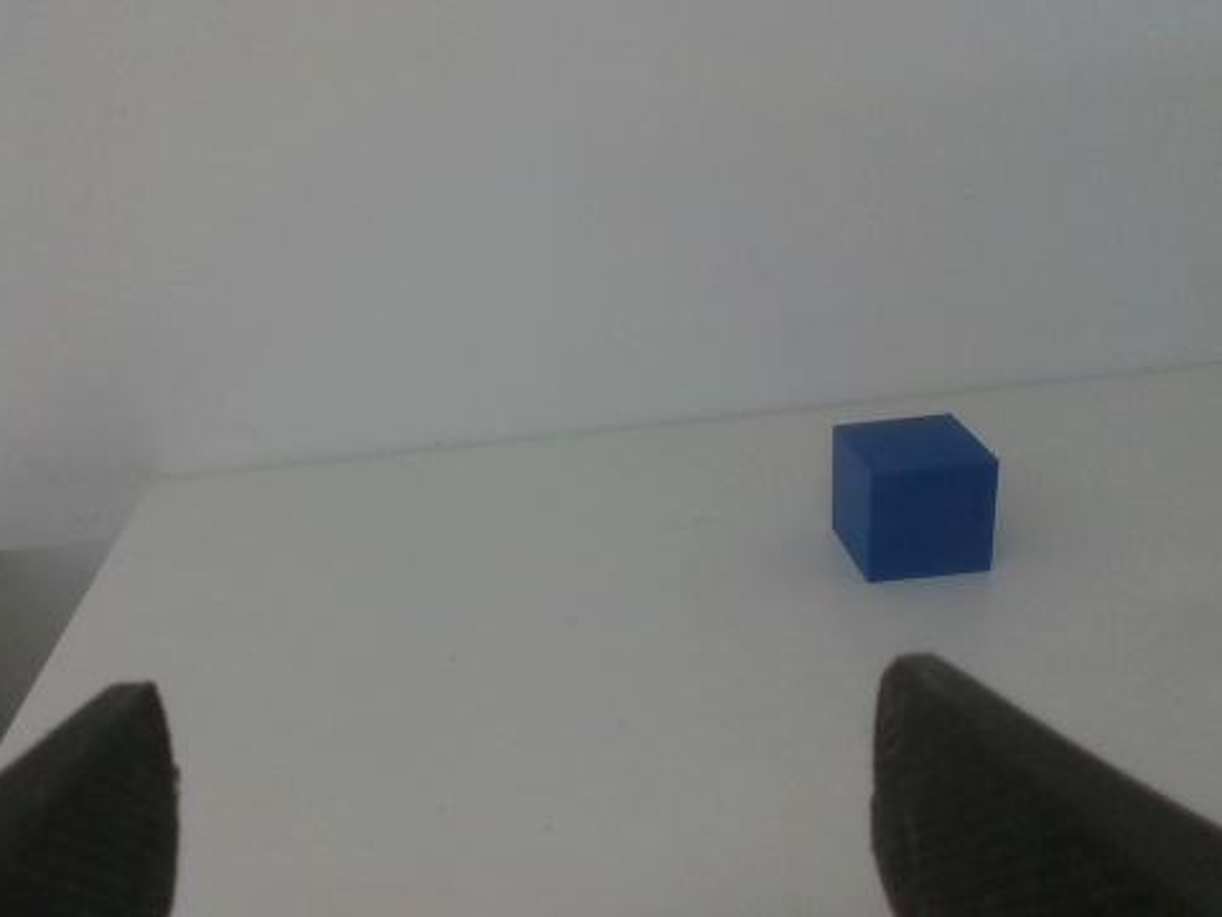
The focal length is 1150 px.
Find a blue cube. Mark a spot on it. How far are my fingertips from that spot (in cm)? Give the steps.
Where the fingertips would meet: pixel (534, 759), depth: about 11.9 cm
Blue cube: pixel (912, 467), depth: about 45.8 cm
Ahead = object depth - fingertip depth = 45.8 - 11.9 = 33.9 cm
Right of the fingertips: about 16.1 cm
Down from the fingertips: about -2.8 cm
Straight-line distance = sqrt(ahead^2 + right^2 + down^2) = sqrt(33.9^2 + 16.1^2 + (-2.8)^2) = 37.6 cm
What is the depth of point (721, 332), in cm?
62.8
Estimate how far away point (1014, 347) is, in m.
0.637
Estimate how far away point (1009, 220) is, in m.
0.608
